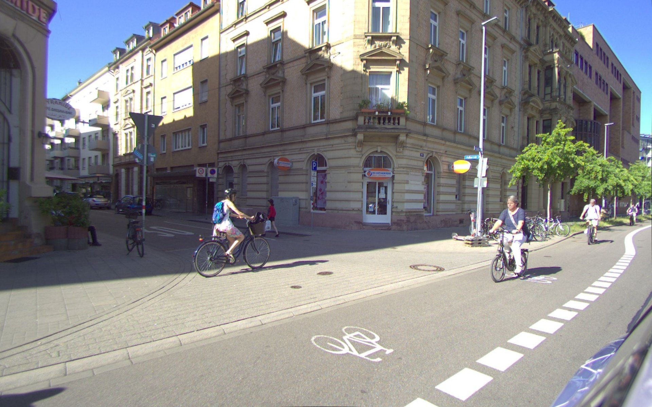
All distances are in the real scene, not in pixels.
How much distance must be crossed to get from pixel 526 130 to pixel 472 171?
868 centimetres

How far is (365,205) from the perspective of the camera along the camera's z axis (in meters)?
19.4

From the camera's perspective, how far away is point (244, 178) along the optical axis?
73.9 feet

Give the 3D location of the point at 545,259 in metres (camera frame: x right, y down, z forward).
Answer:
(6.16, 1.58, 9.28)

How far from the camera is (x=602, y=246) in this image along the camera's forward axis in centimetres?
1253

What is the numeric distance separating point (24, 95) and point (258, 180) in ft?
42.9

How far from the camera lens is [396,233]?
14499 millimetres

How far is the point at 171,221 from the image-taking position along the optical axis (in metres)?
19.6

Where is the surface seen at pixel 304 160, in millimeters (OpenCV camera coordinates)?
(-943, -2048, 18296)

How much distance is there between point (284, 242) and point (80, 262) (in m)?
5.97

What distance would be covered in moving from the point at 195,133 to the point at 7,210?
727 inches

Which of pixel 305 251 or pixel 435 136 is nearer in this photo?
pixel 305 251

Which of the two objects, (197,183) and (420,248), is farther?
(197,183)

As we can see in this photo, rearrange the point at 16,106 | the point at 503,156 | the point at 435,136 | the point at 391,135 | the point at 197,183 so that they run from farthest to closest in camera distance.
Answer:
1. the point at 197,183
2. the point at 503,156
3. the point at 435,136
4. the point at 391,135
5. the point at 16,106

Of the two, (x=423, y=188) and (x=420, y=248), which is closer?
(x=420, y=248)

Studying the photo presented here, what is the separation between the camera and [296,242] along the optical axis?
1205 centimetres

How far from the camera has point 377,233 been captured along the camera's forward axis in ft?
47.6

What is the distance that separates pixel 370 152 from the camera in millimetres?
16298

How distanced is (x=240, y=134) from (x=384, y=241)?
552 inches

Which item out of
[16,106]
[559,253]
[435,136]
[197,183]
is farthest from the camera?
[197,183]

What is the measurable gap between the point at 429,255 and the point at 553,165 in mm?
14813

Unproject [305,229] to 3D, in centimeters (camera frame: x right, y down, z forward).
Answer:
(-79, 136, 1626)

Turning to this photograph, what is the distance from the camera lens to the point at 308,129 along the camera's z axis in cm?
1813
